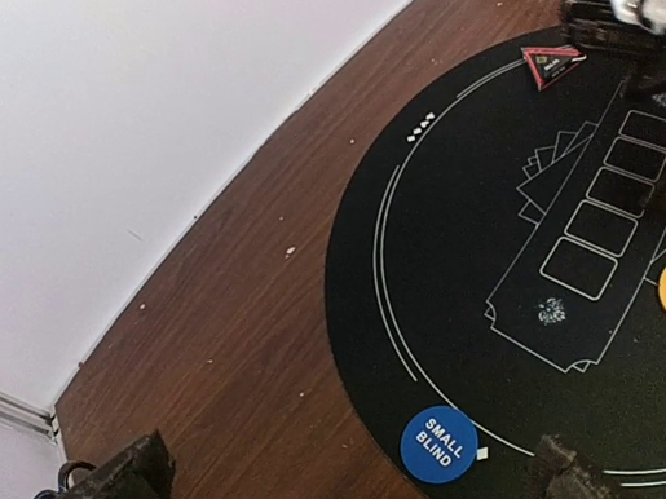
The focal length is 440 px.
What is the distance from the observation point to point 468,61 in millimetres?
433

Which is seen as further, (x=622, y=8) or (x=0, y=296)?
(x=0, y=296)

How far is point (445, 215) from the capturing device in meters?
0.337

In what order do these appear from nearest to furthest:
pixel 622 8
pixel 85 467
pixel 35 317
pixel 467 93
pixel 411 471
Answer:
pixel 622 8 → pixel 411 471 → pixel 85 467 → pixel 467 93 → pixel 35 317

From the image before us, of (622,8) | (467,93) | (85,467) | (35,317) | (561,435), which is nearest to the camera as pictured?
(622,8)

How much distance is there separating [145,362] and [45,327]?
17.9 centimetres

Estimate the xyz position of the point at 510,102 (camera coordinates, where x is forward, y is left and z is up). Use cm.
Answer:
(36.8, -16.5, 13.7)

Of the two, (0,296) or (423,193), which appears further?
(0,296)

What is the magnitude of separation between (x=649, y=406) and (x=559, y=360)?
2.52 inches

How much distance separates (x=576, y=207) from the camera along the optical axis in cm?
28.1

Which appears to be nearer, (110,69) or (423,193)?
(423,193)

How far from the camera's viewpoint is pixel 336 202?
413 mm

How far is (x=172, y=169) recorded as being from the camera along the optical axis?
510mm

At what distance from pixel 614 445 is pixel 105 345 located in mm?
528

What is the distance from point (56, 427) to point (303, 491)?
41.6 cm

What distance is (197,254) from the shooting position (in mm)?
484

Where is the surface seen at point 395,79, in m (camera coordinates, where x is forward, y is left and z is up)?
(0.483, -0.072, 0.200)

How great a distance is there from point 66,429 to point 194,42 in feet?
1.625

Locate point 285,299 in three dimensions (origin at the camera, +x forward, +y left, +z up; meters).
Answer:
(0.376, 0.042, -0.043)

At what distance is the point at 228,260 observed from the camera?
0.447 metres

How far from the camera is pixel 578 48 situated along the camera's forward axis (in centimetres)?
17.2

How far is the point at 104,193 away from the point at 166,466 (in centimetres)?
45.3

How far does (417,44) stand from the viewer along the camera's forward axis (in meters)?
0.506
